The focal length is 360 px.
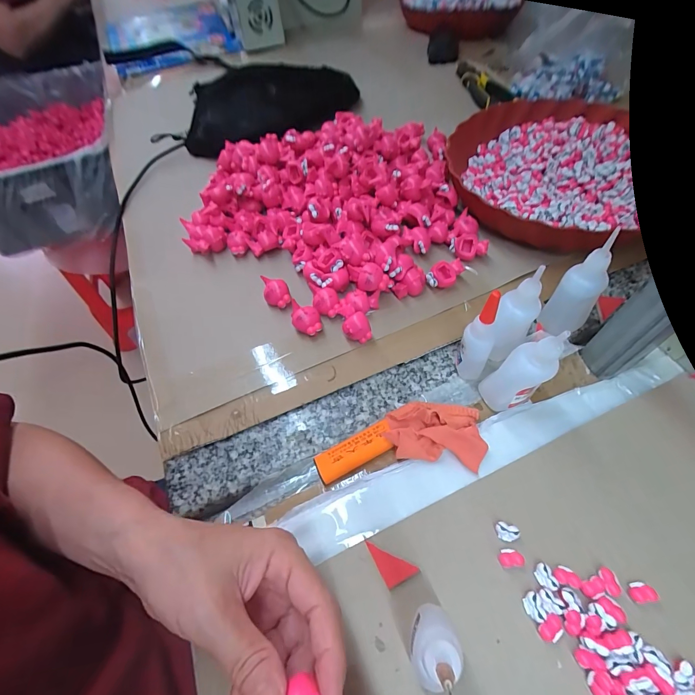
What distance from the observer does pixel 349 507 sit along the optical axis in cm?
25.3

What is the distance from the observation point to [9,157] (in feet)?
2.802

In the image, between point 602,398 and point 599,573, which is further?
point 602,398

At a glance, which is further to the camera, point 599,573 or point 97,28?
point 97,28

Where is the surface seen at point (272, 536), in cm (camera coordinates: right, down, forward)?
(-4.2, 10.7, 20.2)

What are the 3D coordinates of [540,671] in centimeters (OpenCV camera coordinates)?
(10.7, 18.0, 19.8)

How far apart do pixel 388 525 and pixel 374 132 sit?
425 mm

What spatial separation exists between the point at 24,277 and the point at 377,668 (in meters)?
2.051

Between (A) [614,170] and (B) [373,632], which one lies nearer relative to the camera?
(B) [373,632]

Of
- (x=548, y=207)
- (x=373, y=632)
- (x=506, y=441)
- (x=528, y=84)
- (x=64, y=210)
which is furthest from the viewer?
(x=64, y=210)

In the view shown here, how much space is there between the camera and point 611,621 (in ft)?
0.668

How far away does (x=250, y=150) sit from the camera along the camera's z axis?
434 mm

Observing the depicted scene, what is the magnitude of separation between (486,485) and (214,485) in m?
0.202

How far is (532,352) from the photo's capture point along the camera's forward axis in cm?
23.9

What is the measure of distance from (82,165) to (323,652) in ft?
2.994

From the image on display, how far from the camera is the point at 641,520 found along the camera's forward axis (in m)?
0.239

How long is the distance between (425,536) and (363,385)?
124 mm

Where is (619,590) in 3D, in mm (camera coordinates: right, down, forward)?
(164, 147, 216)

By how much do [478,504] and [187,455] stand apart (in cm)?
22.4

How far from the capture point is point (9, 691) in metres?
0.169

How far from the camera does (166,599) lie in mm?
174

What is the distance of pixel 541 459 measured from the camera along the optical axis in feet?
0.861

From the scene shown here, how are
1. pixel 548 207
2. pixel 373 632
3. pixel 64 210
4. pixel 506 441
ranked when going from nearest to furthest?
pixel 373 632 < pixel 506 441 < pixel 548 207 < pixel 64 210
